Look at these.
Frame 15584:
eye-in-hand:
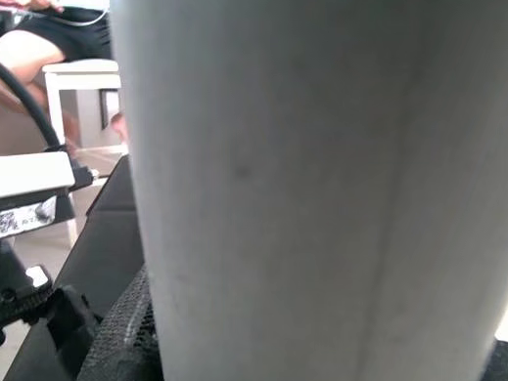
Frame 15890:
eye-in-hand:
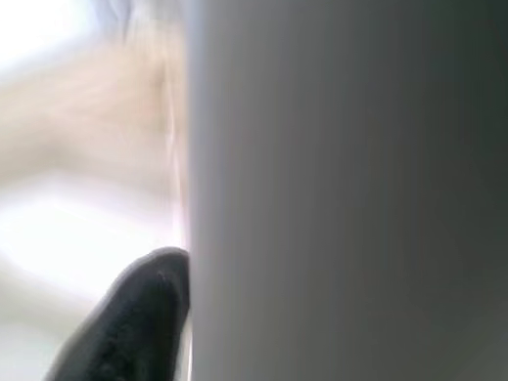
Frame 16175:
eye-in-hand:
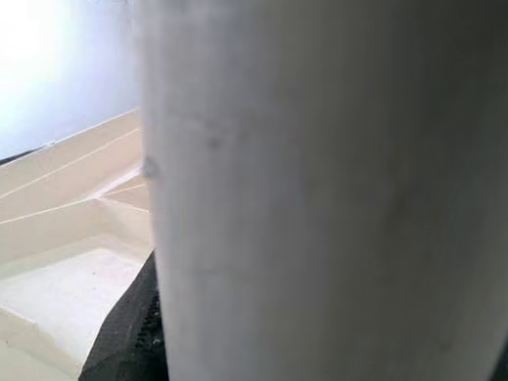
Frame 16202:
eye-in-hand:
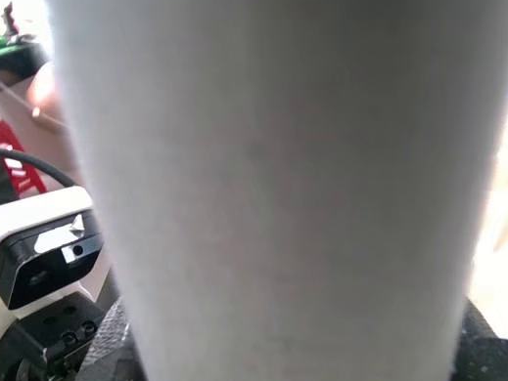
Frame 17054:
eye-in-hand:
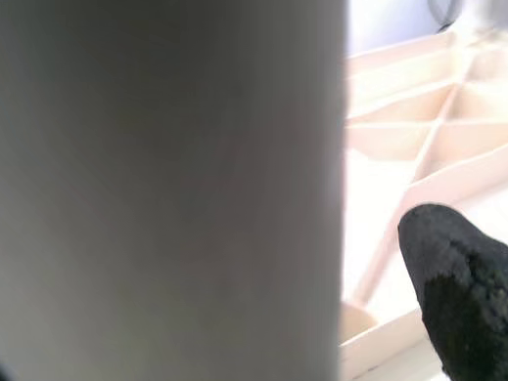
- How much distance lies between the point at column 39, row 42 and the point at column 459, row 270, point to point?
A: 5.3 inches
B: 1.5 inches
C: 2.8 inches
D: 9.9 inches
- C
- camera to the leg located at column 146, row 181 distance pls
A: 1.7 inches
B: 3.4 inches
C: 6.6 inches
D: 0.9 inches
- A
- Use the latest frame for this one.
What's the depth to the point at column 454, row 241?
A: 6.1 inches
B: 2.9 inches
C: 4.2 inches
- B
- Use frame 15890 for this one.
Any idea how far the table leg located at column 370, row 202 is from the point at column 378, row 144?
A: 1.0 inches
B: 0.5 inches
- B
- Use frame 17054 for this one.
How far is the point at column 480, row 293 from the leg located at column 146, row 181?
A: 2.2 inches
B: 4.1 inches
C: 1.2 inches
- A
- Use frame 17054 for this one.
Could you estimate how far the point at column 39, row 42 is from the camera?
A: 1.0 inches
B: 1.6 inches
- B
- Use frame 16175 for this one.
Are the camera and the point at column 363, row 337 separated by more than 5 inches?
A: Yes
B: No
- B
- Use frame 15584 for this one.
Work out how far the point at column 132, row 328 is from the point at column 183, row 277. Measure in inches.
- 0.6 inches
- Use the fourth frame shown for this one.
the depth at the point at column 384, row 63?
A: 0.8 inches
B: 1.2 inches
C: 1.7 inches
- C
